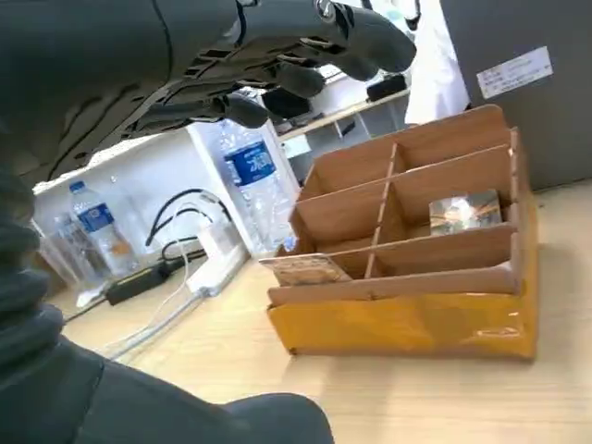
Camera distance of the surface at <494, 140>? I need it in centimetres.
about 33.3 centimetres
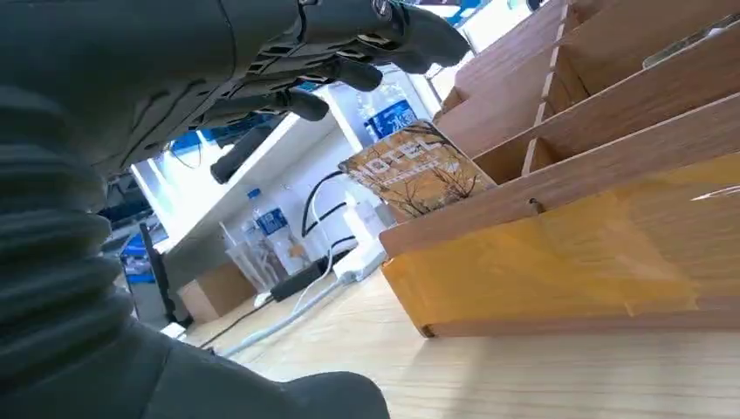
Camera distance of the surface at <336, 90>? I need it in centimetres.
about 48.8 centimetres
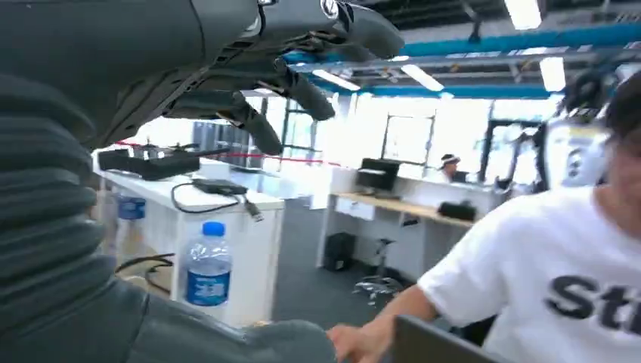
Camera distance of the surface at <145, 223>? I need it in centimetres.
about 85.0 centimetres
